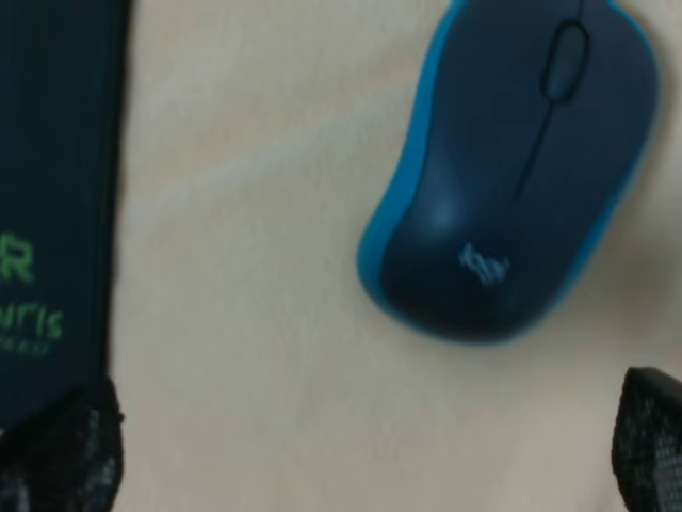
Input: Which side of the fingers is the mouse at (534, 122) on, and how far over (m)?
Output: 0.039 m right to line up with the mouse.
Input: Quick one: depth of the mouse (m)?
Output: Around 0.145 m.
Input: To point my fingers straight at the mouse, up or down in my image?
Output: That's a move up.
